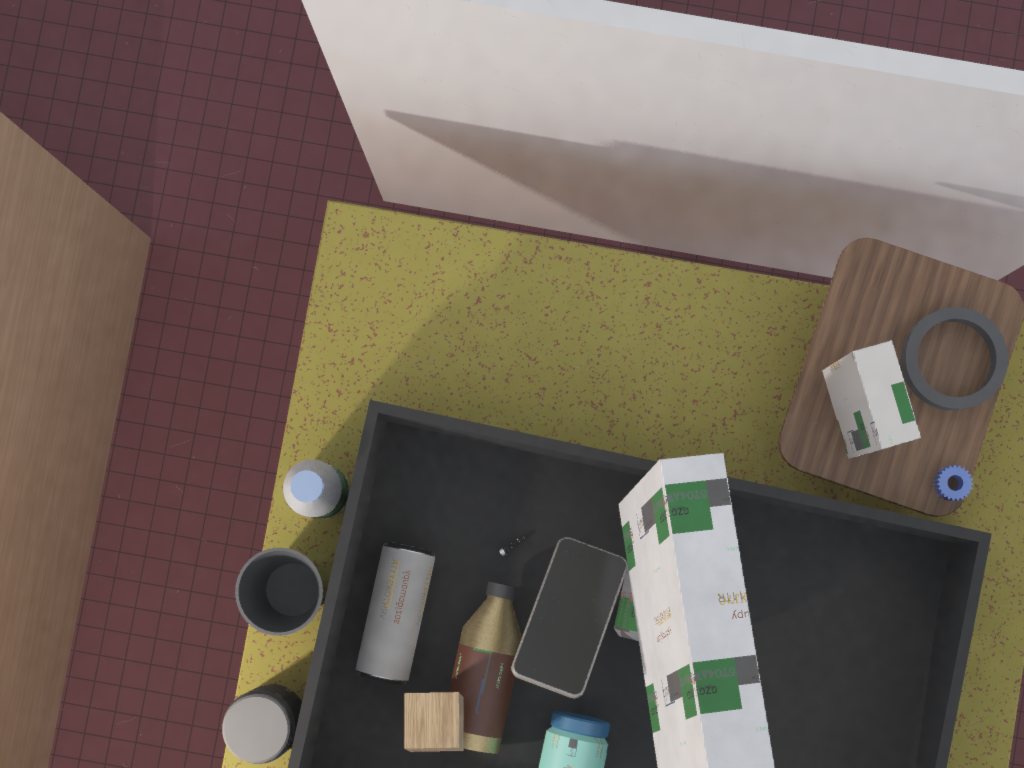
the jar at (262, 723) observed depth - 5.8 feet.
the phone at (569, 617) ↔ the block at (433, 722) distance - 0.5 feet.
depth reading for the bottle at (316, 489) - 5.8 feet.
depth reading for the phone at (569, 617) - 5.8 feet.
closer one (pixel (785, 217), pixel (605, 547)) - Pixel (605, 547).
